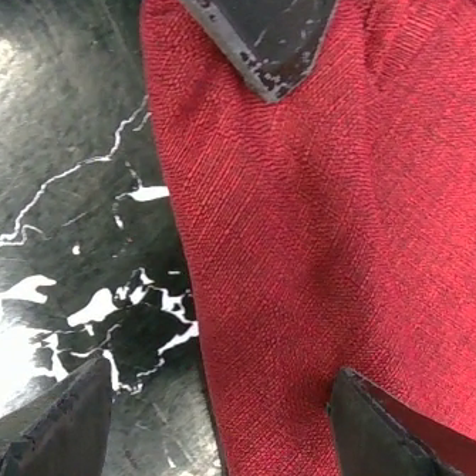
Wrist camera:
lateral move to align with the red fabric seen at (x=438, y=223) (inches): right: 2.7
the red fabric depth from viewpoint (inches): 6.6
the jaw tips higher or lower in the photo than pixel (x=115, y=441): higher
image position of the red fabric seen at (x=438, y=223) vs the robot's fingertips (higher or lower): higher
